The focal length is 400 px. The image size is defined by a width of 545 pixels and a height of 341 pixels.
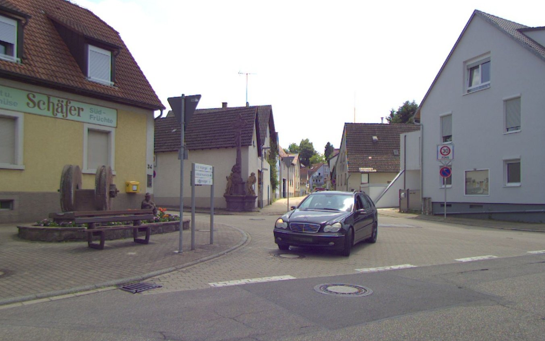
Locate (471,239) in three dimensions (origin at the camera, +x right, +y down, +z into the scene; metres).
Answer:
(5.79, 1.94, 11.79)

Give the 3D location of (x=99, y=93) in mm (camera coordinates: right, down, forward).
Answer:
(-6658, -2834, 15136)

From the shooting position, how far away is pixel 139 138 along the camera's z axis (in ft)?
55.5

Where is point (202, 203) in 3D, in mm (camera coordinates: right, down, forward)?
(-4693, 2175, 26527)

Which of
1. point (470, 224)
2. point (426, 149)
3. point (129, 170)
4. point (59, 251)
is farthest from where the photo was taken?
point (426, 149)

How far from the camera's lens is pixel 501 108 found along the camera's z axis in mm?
21683

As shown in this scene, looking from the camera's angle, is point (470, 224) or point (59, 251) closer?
point (59, 251)

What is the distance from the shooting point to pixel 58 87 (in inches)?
553

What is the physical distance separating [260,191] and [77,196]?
2543cm

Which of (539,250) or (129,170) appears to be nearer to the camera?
(539,250)

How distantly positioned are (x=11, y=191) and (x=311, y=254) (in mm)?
10350

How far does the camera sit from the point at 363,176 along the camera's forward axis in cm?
4557

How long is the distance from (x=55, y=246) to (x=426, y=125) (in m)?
24.0

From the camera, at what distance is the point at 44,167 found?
1360 centimetres

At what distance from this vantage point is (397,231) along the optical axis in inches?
526

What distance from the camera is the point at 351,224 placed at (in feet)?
30.1

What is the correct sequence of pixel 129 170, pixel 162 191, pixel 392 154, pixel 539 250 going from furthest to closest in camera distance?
pixel 392 154
pixel 162 191
pixel 129 170
pixel 539 250

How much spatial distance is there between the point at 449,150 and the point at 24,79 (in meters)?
20.8

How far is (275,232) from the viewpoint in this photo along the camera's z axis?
8.67 m

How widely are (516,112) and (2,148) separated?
22842mm

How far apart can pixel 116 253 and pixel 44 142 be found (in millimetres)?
8172

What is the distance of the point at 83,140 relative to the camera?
48.7 ft

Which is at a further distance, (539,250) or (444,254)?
(539,250)
